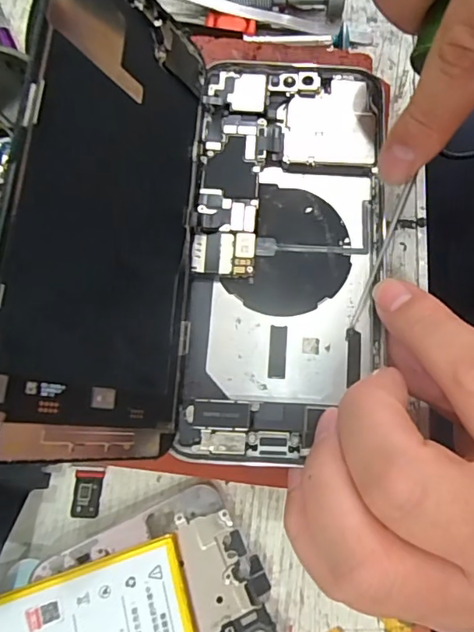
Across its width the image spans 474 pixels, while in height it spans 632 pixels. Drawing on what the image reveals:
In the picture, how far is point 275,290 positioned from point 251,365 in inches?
1.17

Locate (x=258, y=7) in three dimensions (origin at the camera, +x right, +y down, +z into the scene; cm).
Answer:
(1.2, -16.7, 26.2)

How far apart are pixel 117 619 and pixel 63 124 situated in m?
0.160

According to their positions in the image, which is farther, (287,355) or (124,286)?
(287,355)

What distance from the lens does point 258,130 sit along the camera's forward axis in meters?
0.200

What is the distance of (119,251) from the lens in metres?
0.157

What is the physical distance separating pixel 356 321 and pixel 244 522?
91 millimetres

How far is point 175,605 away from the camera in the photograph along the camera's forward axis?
0.182m

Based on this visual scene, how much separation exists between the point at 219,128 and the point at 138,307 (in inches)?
3.45

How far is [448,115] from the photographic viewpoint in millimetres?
151

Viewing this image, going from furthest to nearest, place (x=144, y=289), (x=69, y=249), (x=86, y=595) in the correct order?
(x=86, y=595) → (x=144, y=289) → (x=69, y=249)

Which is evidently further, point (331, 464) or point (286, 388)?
point (286, 388)

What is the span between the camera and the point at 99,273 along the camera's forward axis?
0.488 feet

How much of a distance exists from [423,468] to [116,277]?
101mm

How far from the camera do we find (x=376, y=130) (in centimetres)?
19.6

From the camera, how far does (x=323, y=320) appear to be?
185 mm

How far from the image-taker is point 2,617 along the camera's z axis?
0.182 metres

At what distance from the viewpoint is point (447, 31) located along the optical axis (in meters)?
0.138

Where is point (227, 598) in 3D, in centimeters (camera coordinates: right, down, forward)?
(-0.2, 10.1, 18.7)

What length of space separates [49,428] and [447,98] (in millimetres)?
147

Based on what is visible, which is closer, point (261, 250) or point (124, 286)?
point (124, 286)

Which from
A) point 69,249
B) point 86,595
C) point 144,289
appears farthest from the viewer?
point 86,595

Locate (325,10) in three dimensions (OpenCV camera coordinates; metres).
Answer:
(0.049, -0.169, 0.264)
